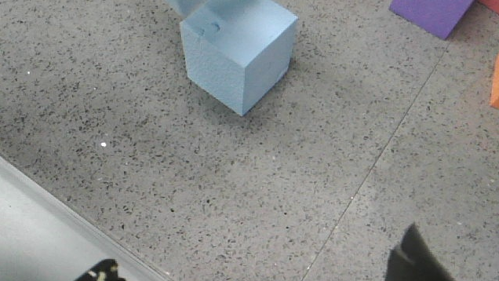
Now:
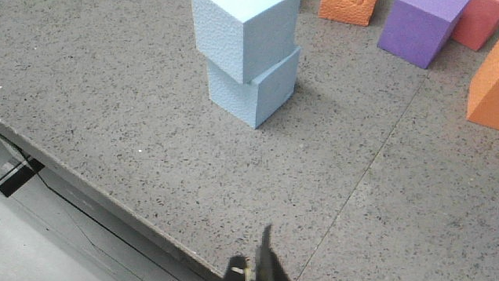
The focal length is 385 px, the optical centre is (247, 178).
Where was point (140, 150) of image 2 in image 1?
[103, 143]
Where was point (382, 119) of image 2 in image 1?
[392, 104]
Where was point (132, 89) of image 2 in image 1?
[95, 65]
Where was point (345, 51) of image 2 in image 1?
[351, 15]
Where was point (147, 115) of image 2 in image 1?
[113, 99]
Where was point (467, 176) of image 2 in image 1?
[487, 177]
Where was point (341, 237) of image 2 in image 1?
[339, 253]
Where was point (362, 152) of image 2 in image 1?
[367, 146]
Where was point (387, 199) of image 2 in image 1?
[394, 206]
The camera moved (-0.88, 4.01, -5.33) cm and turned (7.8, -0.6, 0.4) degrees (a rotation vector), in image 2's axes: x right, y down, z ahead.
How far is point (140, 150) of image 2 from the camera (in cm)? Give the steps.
Match in image 1: (103, 143)
Lens distortion: small
With the camera's turn undone = (103, 143) rotated by (-7.8, 0.6, -0.4) degrees = (108, 197)
Disparity in y = 197 − 150 = 47 px
Pixels from centre = 197 − 178 = 19 px
Depth = (focal length × move down − pixels from centre × move ahead) ÷ disparity = (385 × 4.01 − 19 × (-5.33)) ÷ 47 = (1543.85 − (-101.27)) ÷ 47 = 1645.12 ÷ 47 = 35.0 cm
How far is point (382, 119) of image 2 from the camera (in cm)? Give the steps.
Match in image 1: (392, 104)
Lens distortion: small
With the camera's turn undone = (392, 104) rotated by (-7.8, 0.6, -0.4) degrees = (394, 156)
Disparity in y = 156 − 119 = 37 px
Pixels from centre = 156 − 178 = -22 px
Depth = (focal length × move down − pixels from centre × move ahead) ÷ disparity = (385 × 4.01 − (-22) × (-5.33)) ÷ 37 = (1543.85 − 117.26) ÷ 37 = 1426.59 ÷ 37 = 38.6 cm
